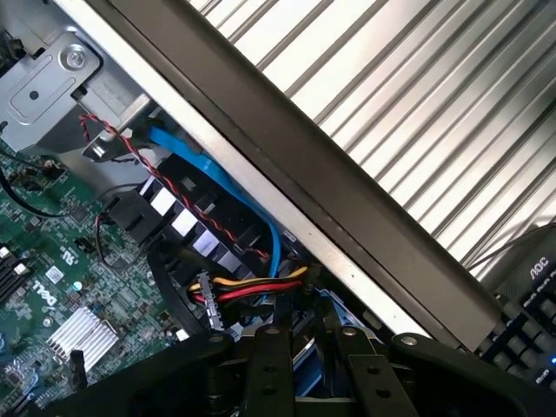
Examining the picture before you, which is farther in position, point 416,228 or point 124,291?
point 124,291

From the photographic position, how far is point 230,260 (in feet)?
0.762

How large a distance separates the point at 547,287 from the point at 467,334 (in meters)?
0.224

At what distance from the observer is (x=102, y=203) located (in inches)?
12.31

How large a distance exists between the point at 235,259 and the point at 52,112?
16.1cm

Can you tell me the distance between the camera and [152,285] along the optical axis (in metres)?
0.311

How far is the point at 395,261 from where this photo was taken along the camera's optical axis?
162mm

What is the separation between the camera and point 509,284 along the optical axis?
323mm

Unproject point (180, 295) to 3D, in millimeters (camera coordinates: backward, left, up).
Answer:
(-150, 43, -37)

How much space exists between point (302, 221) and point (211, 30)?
4.10 inches

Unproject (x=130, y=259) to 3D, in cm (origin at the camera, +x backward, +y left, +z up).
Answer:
(-31.1, 13.4, -4.3)

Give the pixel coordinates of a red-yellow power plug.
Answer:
(248, 287)

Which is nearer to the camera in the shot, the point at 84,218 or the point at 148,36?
the point at 148,36

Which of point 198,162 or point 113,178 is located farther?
point 113,178

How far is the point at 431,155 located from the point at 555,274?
0.526 feet

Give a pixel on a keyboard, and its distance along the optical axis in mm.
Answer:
(530, 321), 306 mm

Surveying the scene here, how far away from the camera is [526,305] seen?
0.318m

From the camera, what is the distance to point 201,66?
16.3 cm

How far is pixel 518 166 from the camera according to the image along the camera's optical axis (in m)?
0.354
